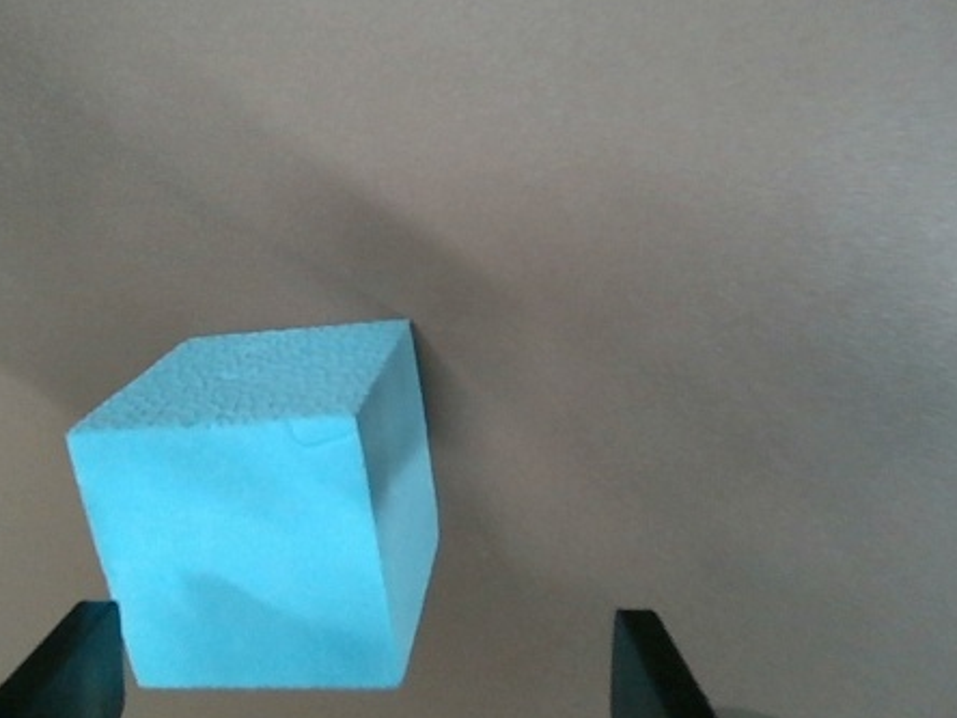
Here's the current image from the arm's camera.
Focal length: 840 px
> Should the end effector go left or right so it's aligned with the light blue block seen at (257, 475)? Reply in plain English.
The light blue block seen at (257, 475)? left.
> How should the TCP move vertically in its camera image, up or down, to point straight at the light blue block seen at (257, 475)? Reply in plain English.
Go up to aim at the light blue block seen at (257, 475).
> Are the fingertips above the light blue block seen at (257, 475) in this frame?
No.
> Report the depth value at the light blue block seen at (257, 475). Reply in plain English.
I'd estimate 15.8 centimeters.
